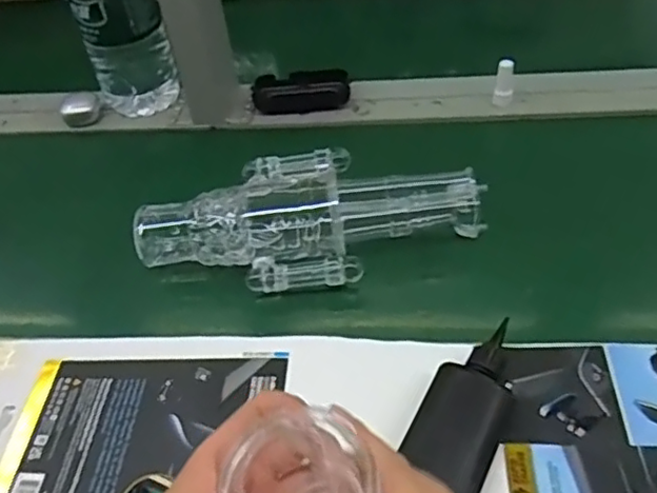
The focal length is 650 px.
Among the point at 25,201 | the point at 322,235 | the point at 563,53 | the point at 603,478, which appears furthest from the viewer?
the point at 563,53

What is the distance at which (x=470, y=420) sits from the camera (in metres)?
0.440

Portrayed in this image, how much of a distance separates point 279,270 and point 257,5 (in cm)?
58.2

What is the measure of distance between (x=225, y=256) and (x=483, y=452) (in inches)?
10.45

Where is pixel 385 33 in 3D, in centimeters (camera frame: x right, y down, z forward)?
(8.5, -31.7, 97.2)

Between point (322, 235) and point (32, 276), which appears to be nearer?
point (322, 235)

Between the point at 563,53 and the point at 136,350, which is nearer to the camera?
the point at 136,350

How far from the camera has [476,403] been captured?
449mm

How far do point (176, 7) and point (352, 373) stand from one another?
0.398 meters

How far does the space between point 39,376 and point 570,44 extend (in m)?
0.824

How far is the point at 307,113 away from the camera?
737 millimetres

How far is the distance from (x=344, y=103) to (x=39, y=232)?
15.33 inches

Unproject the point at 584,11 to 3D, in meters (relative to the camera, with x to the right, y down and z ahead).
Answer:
(0.360, -0.331, 0.924)

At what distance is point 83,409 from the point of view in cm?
48.4

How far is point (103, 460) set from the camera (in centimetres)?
45.4

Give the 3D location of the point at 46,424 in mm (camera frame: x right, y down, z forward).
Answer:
(-207, 130, 477)

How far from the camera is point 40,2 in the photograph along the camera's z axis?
1154mm

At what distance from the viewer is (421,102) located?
2.419 feet

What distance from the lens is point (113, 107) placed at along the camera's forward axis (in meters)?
0.779

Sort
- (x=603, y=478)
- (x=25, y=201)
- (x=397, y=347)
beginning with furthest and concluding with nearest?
(x=25, y=201) → (x=397, y=347) → (x=603, y=478)

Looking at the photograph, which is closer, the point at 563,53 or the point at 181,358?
the point at 181,358

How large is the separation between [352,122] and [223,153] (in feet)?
0.539

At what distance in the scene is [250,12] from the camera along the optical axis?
0.993 meters
